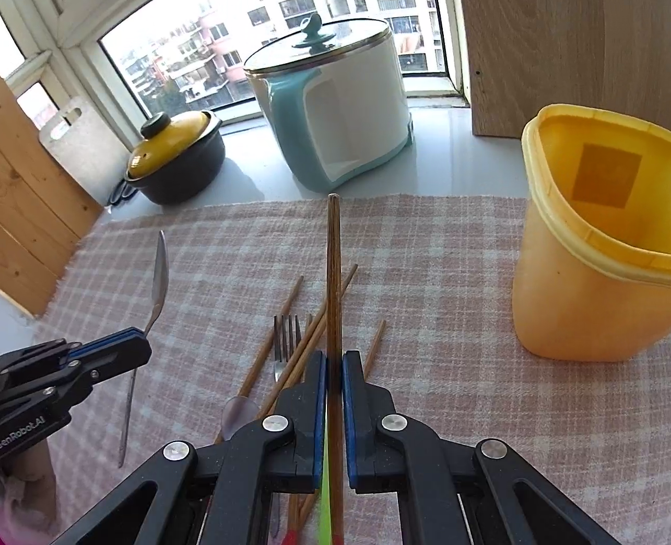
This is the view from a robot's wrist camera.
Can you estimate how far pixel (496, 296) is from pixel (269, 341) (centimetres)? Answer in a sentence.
Pixel (269, 341) and pixel (496, 296) sit about 18.9 cm from each other.

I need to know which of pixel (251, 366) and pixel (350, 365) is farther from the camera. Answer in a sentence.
Looking at pixel (251, 366) and pixel (350, 365), the one further back is pixel (251, 366).

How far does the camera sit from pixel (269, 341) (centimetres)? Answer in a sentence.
The camera sees pixel (269, 341) at a depth of 26.2 cm.

